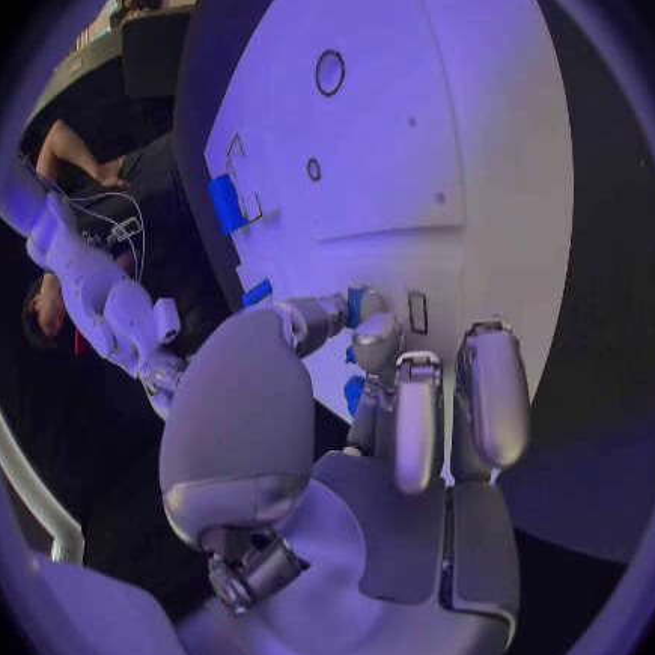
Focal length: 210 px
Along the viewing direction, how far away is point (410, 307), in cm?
12.7
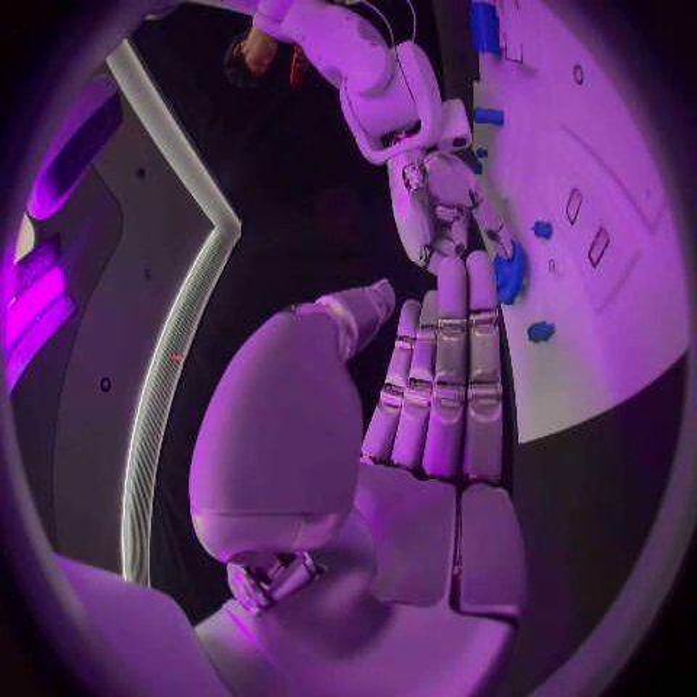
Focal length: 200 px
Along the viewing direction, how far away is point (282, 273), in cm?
103.8
